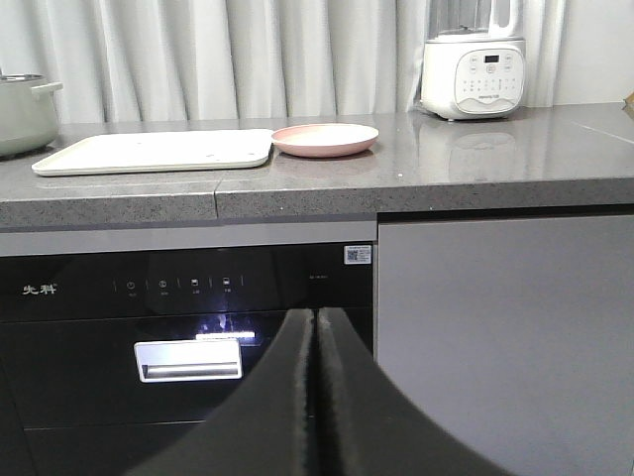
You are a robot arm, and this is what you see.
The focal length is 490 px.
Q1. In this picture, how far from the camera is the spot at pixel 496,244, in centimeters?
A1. 71

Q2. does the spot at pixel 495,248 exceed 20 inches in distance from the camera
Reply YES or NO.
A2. YES.

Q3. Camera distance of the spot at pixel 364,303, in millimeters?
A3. 757

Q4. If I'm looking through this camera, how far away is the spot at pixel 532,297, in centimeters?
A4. 75

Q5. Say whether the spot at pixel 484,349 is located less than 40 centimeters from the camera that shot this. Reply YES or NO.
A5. NO.

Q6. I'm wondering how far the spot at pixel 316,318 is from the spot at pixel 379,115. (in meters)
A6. 1.18

